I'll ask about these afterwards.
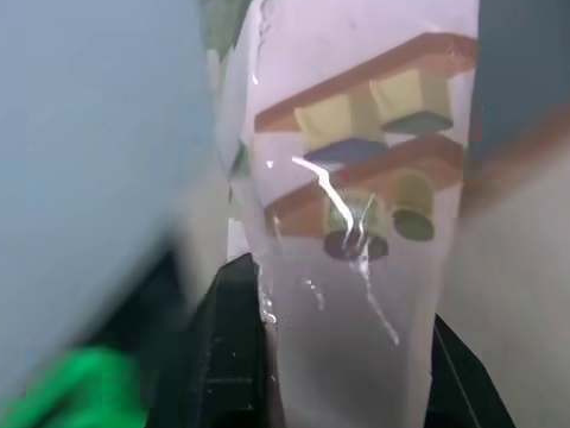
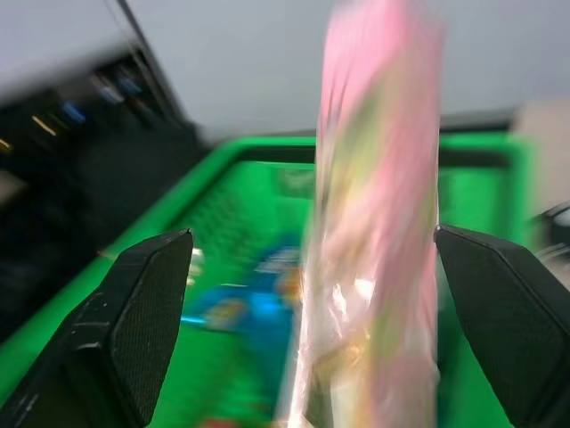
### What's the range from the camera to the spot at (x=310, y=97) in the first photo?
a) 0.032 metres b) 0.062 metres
b)

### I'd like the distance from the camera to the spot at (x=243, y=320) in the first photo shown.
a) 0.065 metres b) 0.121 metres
a)

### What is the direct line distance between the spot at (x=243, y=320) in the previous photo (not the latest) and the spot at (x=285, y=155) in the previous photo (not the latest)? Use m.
0.023 metres

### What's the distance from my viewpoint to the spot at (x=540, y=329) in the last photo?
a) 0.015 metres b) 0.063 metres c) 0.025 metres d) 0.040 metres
b)

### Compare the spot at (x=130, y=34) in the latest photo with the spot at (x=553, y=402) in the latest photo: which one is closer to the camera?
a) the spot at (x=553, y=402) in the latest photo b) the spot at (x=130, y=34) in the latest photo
a)

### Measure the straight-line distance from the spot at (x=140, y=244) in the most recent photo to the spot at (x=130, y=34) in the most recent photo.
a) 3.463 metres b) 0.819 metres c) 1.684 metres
b)

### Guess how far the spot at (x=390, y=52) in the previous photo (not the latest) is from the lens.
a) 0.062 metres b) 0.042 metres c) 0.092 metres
a)

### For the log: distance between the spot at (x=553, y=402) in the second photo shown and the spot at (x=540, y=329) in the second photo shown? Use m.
0.013 metres

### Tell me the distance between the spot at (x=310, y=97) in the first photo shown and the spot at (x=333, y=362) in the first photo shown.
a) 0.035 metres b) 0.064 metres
a)

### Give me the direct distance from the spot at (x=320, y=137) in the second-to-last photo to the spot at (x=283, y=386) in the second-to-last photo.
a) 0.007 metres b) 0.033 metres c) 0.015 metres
b)

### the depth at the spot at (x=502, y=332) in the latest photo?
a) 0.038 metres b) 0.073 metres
b)

